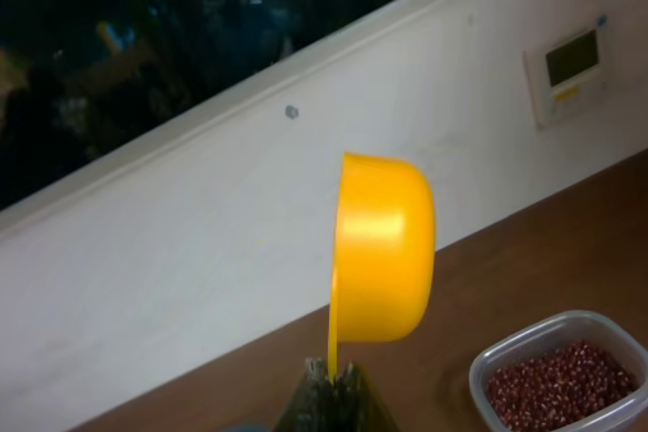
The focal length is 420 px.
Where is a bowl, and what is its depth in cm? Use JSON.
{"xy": [575, 325], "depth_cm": 44.2}
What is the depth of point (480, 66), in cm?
60.0
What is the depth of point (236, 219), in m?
0.644
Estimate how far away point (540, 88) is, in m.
0.623
